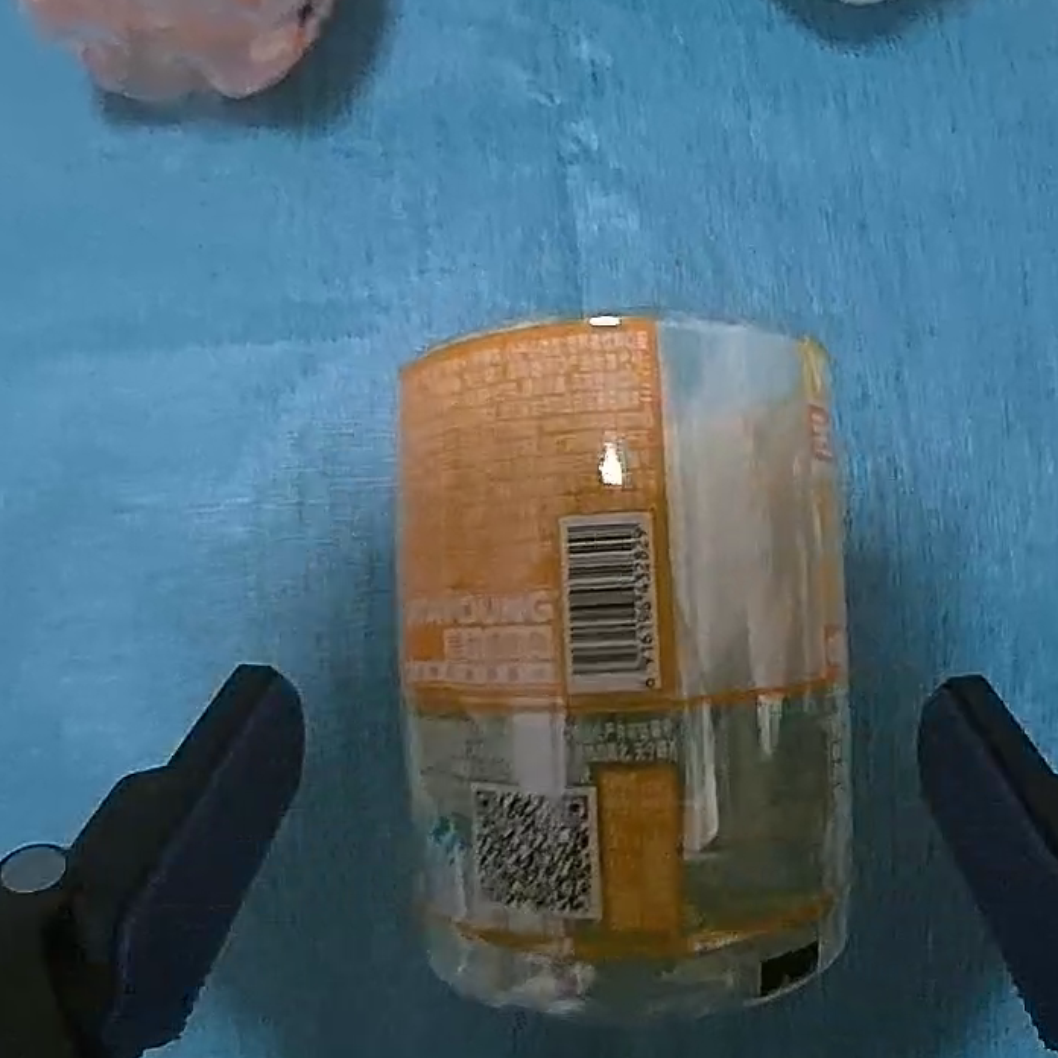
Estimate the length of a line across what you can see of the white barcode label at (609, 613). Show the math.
Real span ≈ 1.8 cm
Opposite edges: (604, 514), (614, 690)
Span in the image = √((614 - 604)² + (690 - 514)²) = 176 px
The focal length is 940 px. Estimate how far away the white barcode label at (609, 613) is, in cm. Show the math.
Depth = focal length × real span / span in the image = 940 × 1.8 / 176 = 9.6 cm
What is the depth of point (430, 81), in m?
0.17
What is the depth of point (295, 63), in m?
0.15
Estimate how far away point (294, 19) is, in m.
0.14
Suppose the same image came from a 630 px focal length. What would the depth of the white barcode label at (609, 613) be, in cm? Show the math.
Depth = focal length × real span / span in the image = 630 × 1.8 / 176 = 6.4 cm
